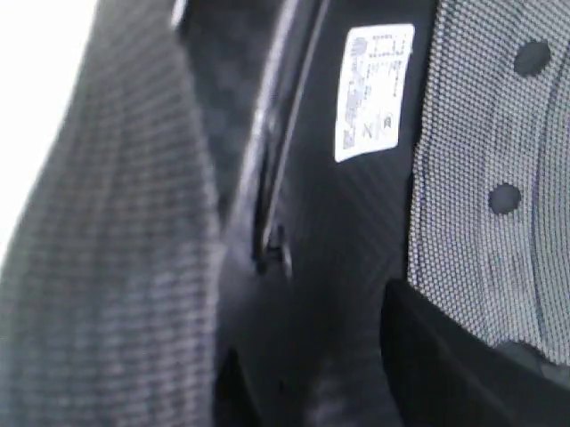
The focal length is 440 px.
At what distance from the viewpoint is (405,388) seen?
102 mm

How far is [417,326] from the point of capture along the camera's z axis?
0.094m

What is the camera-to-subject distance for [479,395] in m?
0.068

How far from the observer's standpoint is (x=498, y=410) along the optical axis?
6.3cm

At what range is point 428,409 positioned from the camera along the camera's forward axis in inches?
3.50

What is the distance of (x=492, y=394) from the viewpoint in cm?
6.8
